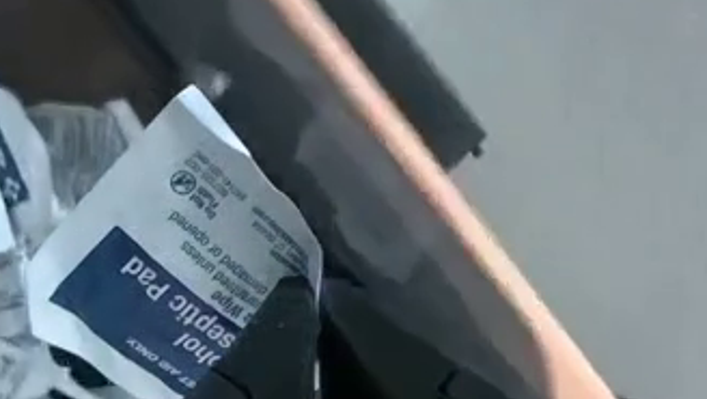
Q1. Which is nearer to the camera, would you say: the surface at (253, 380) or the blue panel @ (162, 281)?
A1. the surface at (253, 380)

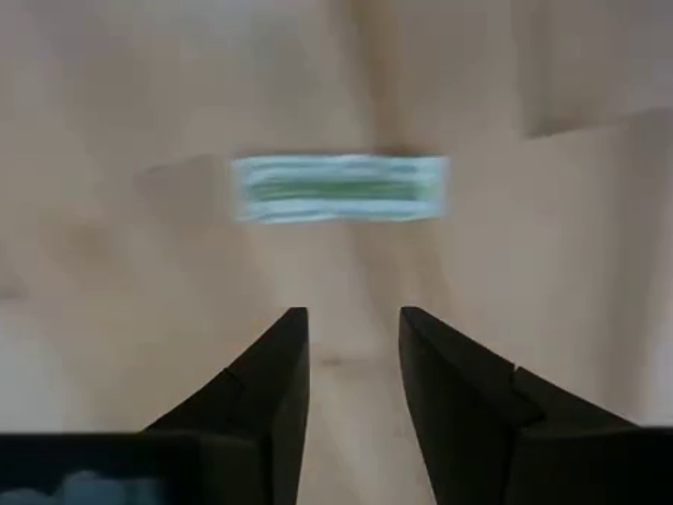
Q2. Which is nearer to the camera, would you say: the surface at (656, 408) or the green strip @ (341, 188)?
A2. the green strip @ (341, 188)

